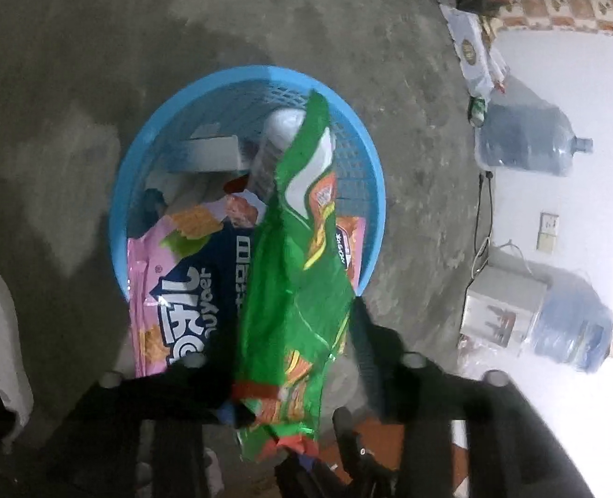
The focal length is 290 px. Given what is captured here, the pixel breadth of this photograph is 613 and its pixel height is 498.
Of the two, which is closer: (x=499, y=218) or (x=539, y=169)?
(x=539, y=169)

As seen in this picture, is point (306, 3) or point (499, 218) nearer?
point (306, 3)

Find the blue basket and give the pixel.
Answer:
(138, 157)

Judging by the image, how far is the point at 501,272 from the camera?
1129 mm

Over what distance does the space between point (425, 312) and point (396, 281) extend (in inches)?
10.23

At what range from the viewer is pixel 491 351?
1221 millimetres

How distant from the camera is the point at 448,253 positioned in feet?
2.893

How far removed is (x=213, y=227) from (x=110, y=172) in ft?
0.845

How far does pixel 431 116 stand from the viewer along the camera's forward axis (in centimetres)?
66.3

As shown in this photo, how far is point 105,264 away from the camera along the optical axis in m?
0.320

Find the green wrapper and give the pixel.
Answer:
(299, 260)

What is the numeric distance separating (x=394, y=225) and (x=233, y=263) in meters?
0.556

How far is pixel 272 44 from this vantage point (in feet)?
1.228

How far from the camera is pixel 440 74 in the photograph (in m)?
0.656

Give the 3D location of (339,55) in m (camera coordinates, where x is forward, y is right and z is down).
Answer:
(0.452, 0.065, -0.364)

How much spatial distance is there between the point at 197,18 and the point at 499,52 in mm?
1079

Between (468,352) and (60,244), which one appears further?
(468,352)

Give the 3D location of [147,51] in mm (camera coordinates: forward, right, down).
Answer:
(274, -214, -264)

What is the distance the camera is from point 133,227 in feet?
0.581
